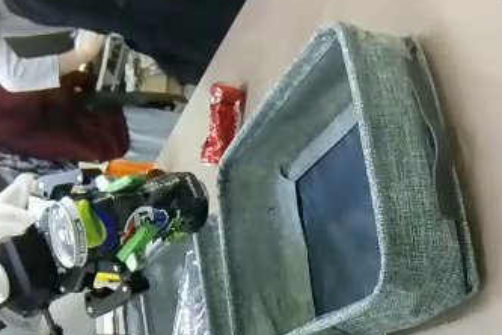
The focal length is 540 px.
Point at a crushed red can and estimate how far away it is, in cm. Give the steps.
Pixel: (228, 98)
Opposite edges: (217, 164), (229, 85)
Size in pixels = √((229 - 217)² + (164 - 85)²) = 80 px
True size ≈ 11.8 cm
Distance from the camera = focal length × true size / size in pixels = 540 × 11.8 / 80 = 79.7 cm
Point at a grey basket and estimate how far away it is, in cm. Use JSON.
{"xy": [352, 79], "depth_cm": 36.6}
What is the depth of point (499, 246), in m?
0.355
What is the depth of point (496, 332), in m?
0.351
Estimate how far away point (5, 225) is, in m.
2.486
